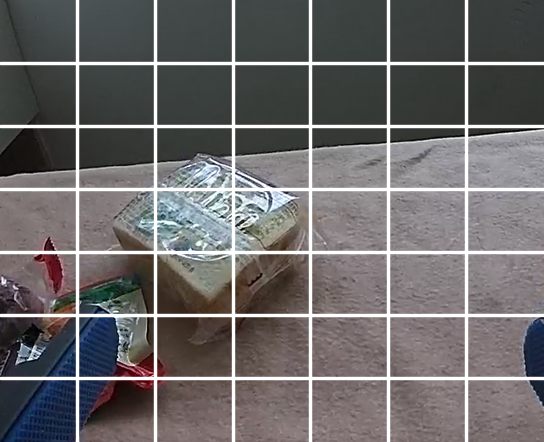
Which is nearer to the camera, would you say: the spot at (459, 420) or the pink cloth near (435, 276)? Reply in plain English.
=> Looks like the spot at (459, 420).
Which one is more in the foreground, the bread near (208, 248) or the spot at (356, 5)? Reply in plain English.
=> Going with the bread near (208, 248).
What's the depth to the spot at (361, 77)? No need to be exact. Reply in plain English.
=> About 788 mm from the camera.
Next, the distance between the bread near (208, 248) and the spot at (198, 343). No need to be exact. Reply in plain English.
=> Estimated: 50 mm.
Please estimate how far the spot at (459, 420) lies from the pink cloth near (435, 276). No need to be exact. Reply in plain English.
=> It comes to 93 mm.
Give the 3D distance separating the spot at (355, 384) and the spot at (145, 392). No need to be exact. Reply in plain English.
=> Just about 104 mm.
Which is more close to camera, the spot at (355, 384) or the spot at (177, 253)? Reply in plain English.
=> Closer: the spot at (355, 384)
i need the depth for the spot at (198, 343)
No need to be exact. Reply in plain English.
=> Somewhere near 243 mm.
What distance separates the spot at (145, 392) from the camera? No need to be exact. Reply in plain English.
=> It's roughly 235 mm from the lens.
